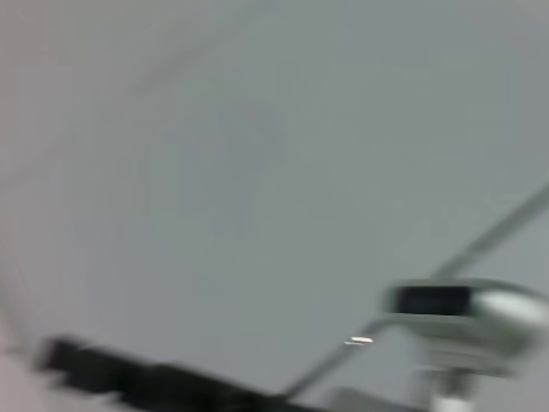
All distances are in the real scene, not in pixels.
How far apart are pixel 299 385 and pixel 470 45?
409mm

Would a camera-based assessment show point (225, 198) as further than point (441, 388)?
Yes

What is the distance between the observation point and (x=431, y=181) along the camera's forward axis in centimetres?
75.4

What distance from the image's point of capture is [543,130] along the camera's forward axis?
2.496 ft

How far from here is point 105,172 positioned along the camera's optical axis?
2.605 feet

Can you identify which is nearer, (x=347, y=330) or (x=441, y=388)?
(x=441, y=388)

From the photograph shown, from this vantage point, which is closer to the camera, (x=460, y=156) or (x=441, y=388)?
(x=441, y=388)

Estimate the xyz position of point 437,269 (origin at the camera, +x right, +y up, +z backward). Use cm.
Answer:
(16.3, -6.4, -72.7)

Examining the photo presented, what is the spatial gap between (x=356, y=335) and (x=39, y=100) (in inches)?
17.41

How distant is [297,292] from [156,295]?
0.14 metres

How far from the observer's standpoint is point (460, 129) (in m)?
0.77

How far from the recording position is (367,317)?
71.9cm

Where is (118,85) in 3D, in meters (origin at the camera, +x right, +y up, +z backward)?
(-0.177, 0.137, -0.824)

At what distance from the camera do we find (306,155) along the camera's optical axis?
2.544ft

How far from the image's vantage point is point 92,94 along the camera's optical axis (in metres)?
0.82

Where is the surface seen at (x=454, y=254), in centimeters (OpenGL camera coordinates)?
(18.0, -4.8, -72.9)

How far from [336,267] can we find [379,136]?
0.15 metres

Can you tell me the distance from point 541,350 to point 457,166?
0.653 ft

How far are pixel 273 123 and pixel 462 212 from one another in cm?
22.1

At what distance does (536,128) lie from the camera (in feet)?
2.50

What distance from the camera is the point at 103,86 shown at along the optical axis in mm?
826
